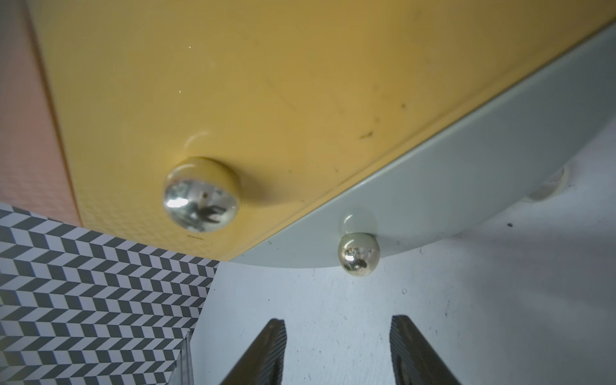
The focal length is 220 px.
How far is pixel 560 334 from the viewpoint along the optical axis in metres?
0.090

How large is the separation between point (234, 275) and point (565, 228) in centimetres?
41.9

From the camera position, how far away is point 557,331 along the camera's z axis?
0.091 m

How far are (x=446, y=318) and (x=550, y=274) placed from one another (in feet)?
0.170

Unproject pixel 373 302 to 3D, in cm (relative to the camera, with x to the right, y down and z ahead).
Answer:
(3.9, 7.0, 15.7)

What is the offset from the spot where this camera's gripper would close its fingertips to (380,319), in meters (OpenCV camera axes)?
(0.036, 0.026, 0.054)

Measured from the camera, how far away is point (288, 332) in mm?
213

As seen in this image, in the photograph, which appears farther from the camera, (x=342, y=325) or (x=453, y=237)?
(x=342, y=325)

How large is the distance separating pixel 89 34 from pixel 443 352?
172 mm

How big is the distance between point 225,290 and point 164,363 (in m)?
0.337

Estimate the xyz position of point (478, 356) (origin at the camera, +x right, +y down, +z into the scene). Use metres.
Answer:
(0.078, 0.073, 0.107)

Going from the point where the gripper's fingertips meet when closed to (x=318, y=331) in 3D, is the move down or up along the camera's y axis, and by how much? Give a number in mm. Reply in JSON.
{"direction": "down", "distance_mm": 55}

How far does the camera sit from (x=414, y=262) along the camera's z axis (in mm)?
146

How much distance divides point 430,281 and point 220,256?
0.136 m

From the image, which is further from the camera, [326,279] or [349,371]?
[326,279]

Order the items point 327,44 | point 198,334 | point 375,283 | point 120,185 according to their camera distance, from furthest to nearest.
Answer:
point 198,334
point 375,283
point 120,185
point 327,44

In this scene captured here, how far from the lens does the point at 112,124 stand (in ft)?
0.173

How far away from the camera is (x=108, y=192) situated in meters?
0.075

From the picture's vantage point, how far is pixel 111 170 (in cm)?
6.5

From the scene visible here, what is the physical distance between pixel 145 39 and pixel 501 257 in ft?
0.517

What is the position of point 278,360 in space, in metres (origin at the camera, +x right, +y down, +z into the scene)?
(-0.016, 0.057, 0.082)

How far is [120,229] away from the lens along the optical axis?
0.105m

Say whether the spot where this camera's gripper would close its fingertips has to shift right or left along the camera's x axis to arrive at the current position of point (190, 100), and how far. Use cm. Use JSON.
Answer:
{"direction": "left", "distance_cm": 3.4}

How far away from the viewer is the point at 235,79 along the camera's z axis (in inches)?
1.77

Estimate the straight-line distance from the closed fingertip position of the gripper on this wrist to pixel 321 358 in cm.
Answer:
10.5

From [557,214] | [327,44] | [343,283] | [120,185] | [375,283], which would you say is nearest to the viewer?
[327,44]

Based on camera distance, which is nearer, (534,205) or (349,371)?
(534,205)
